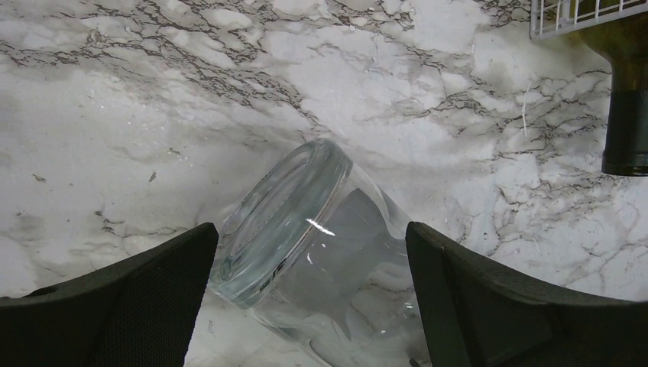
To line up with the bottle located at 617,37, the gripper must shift right.
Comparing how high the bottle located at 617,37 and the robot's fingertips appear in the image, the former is higher.
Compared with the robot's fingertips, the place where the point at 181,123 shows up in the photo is higher.
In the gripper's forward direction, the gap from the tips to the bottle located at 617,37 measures 12.3 centimetres.
